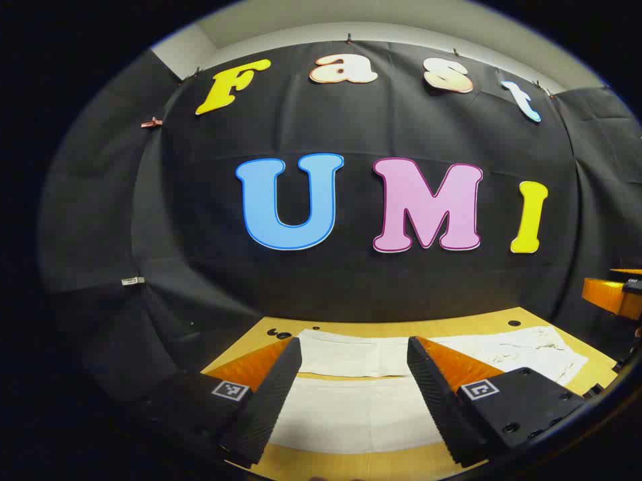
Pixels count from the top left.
From the camera, how far is the wooden table at column 461, row 329 (cm)? Leave out the unit.
55.6
Checking: how far is point column 225, row 131 from my camera right now (cm)? Leave out the unit.
61.1
Which sits further from the lens, point column 279, row 310 or point column 225, row 216?
point column 279, row 310
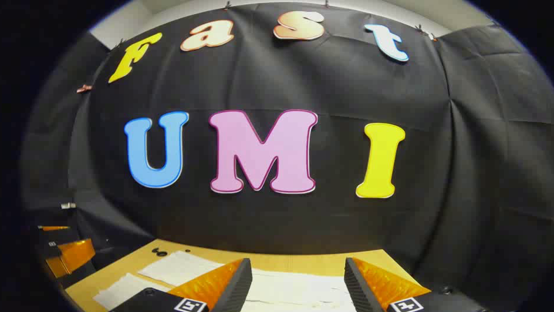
From the camera, how far is point column 147, row 158 (cm)? Leave out the unit.
59.6
Checking: how far is point column 293, row 158 from my camera right now (cm)? Leave out the unit.
58.5
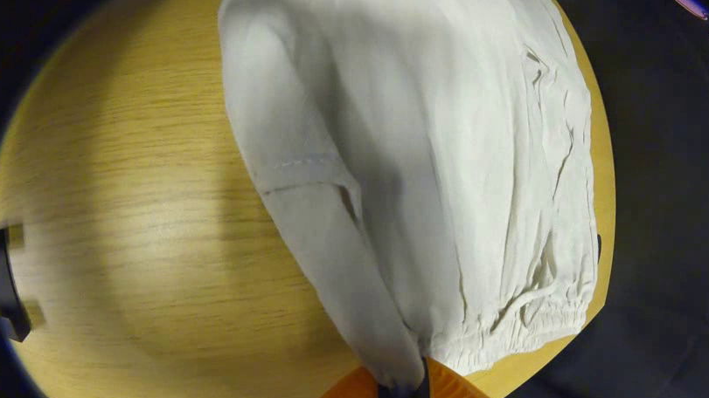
From the camera, how far is point column 377, row 107 (cm)? Leave out the unit.
11.5
Checking: how far is point column 496, row 242 from my camera right now (cm)? Leave out the unit.
14.0
